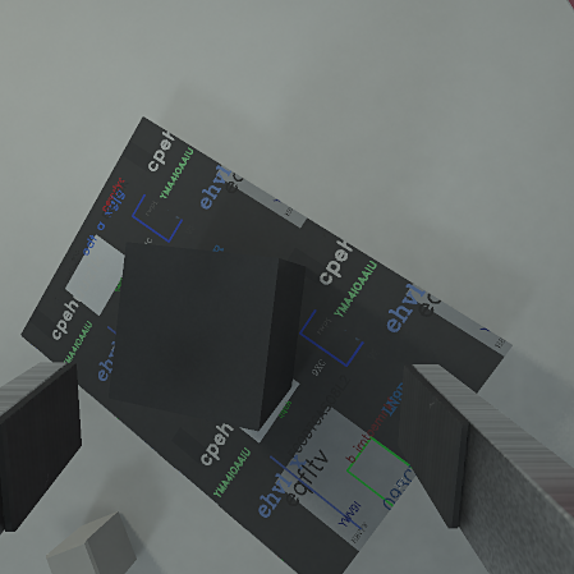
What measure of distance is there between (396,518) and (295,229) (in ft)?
0.45

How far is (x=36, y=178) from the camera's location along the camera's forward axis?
0.22m

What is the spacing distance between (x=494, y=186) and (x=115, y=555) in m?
0.25

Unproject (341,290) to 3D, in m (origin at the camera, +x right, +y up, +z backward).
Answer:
(0.023, -0.001, -0.167)

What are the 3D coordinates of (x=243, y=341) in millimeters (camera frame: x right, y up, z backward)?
(-14, -17, -121)

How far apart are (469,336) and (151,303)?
0.12 metres

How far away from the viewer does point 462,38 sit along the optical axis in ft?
0.57

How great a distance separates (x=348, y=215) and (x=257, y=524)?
0.480 feet

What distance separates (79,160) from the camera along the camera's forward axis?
0.21 metres

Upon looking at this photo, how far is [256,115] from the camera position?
0.19m

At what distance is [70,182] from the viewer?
214 millimetres

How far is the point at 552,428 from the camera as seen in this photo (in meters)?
0.17

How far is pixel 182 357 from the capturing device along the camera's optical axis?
0.409 ft

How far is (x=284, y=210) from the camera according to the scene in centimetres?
17.2
